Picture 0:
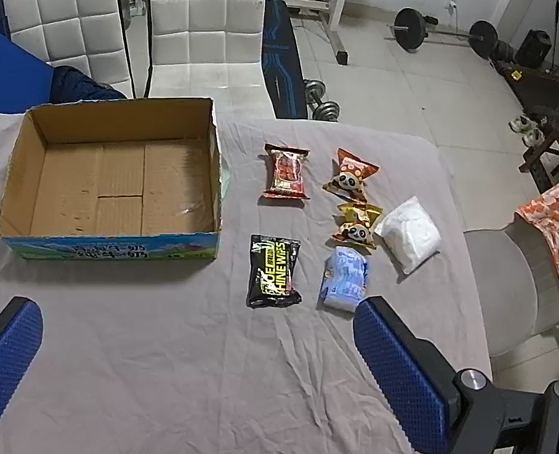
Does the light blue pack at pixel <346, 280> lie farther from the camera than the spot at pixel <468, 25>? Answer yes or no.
No.

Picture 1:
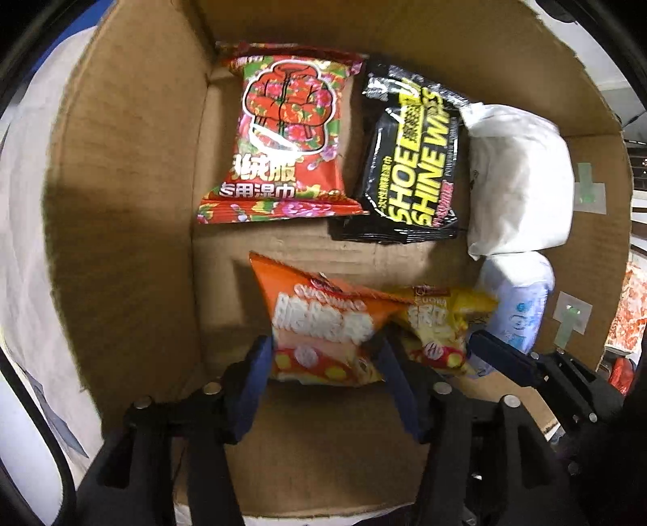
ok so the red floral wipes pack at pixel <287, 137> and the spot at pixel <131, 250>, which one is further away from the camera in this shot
The red floral wipes pack at pixel <287, 137>.

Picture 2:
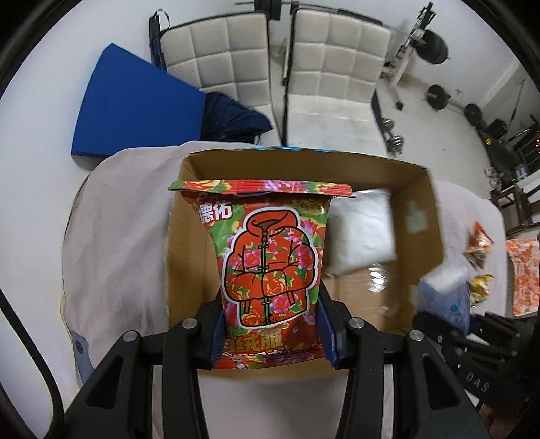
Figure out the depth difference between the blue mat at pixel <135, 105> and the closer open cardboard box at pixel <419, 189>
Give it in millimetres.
117 mm.

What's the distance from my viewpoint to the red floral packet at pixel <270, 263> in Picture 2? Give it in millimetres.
94 mm.

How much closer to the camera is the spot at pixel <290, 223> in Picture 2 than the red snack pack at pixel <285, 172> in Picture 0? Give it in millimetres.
580 mm.

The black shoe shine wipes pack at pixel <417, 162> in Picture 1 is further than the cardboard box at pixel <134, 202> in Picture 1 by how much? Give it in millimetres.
53 mm.

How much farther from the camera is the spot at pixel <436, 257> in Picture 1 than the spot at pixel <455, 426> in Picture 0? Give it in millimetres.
97 mm.

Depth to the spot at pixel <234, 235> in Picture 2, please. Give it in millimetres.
93 mm.

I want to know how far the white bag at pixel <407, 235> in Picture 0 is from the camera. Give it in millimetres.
635 mm.

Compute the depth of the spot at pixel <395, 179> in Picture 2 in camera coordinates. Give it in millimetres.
270 mm.

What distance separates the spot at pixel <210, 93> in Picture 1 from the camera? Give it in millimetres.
116 mm.

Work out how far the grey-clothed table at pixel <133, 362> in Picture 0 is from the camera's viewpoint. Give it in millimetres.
495 mm.

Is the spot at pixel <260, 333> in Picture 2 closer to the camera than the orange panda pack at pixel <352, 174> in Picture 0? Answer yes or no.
Yes.

